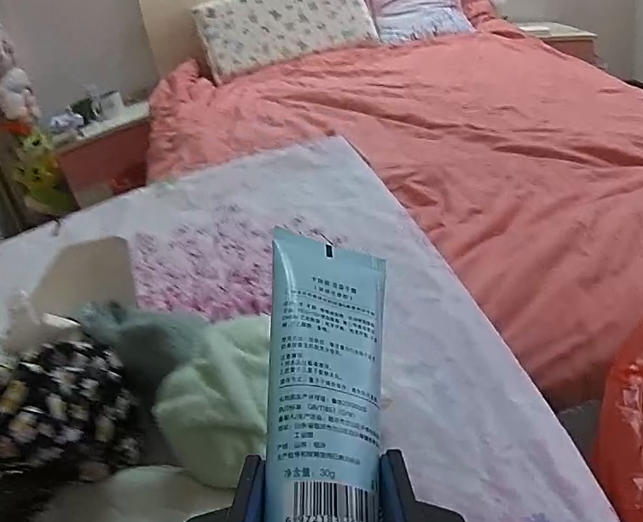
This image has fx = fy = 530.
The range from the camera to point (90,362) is 19 centimeters.
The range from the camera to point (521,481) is 17 centimeters.
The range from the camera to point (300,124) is 132 centimeters.
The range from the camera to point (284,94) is 159 centimeters.
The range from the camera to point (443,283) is 27 centimeters.
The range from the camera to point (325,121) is 133 centimeters.
